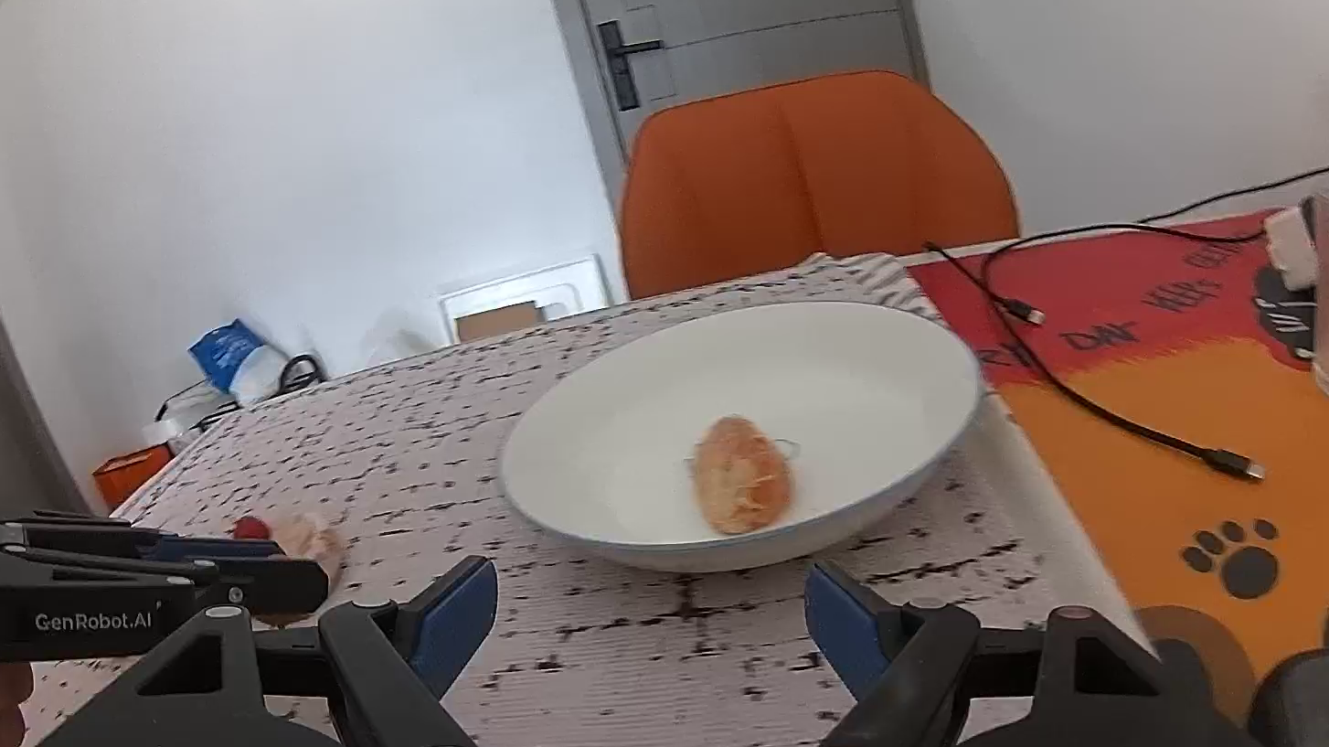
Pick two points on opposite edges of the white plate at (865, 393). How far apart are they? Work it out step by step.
Actual size ≈ 18.8 cm
Edges: (506, 492), (980, 386)
Apparent size = √((980 − 506)² + (492 − 386)²) = 486 px
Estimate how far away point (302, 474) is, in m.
0.425
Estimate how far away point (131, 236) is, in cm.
180.5
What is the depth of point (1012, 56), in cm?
104.4
